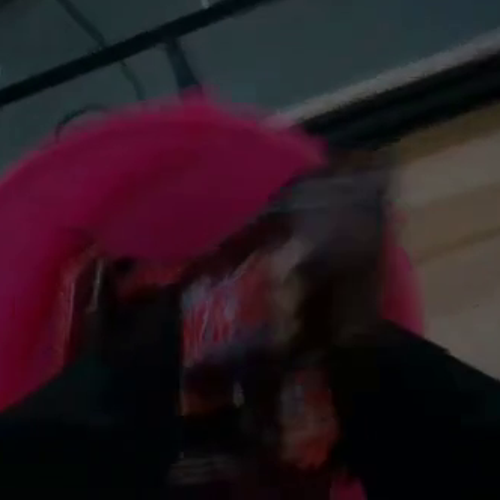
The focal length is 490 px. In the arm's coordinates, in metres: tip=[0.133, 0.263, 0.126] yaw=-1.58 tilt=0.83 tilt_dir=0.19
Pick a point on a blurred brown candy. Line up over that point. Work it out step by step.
Blurred brown candy: pixel (320, 259)
Going straight down, the gripper lands at: (256, 318)
Error right in the picture ≈ 0.015 m
Error up in the picture ≈ 0.005 m
Picture right, in the arm's axes = (cos(yaw), sin(yaw)) = (cos(-1.58), sin(-1.58)) = (-0.009, -1.000)
Picture up, in the arm's axes = (-sin(yaw), cos(yaw)) = (1.000, -0.009)
Move = error right * picture right + error up * picture up = 0.015 * (-0.009, -1.000) + 0.005 * (1.000, -0.009) = (0.005, -0.015) m
New position = tip + move = (0.133, 0.263) + (0.005, -0.015) = (0.138, 0.248) m
Length of the move = sqrt(0.005^2 + (-0.015)^2) = 0.016 m
Already lined up (within 0.02 m)? 0.016 < 0.02, so yes
